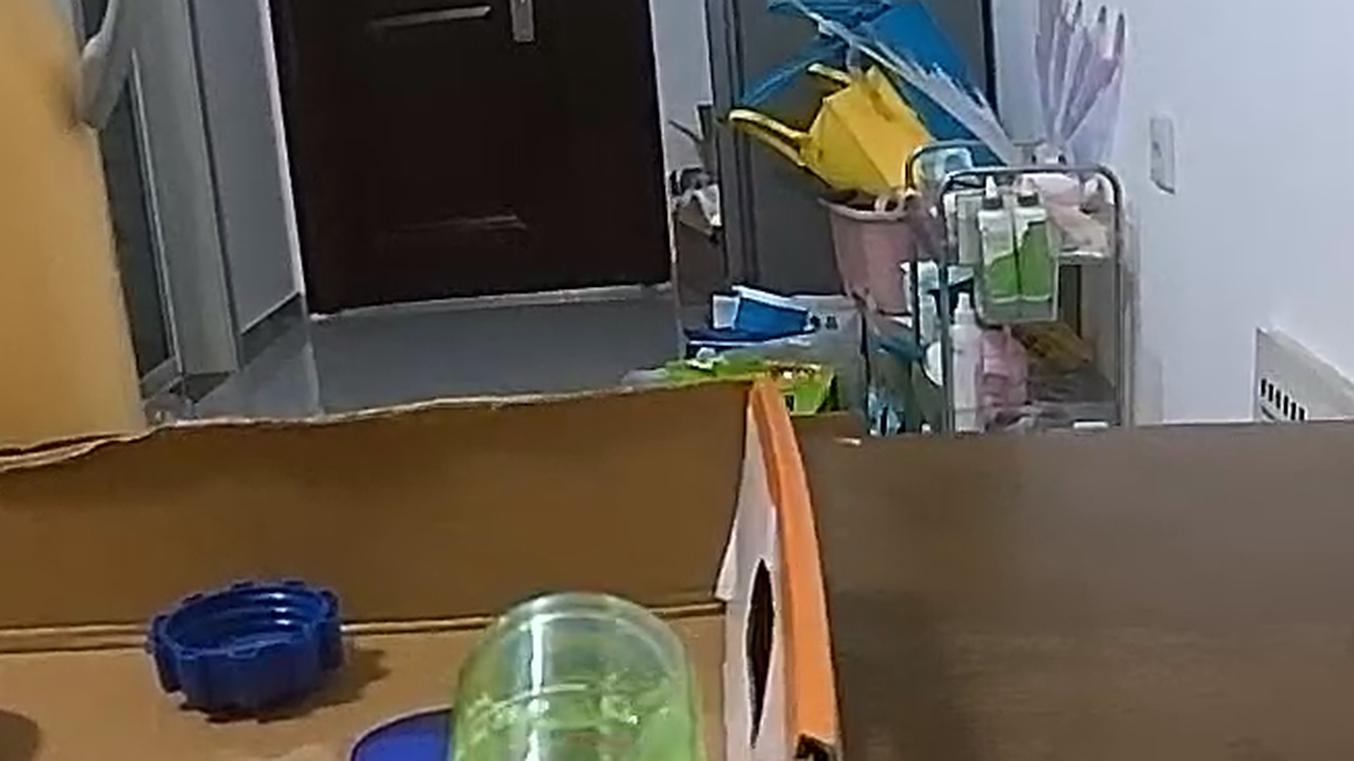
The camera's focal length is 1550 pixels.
Does the blue cap at x=251, y=648 measure more than 120 mm in width? Answer yes or no.
Answer: No
Right or left: which way would the blue cap at x=251, y=648 need to move to be horizontally centred in the frame?
Answer: Right
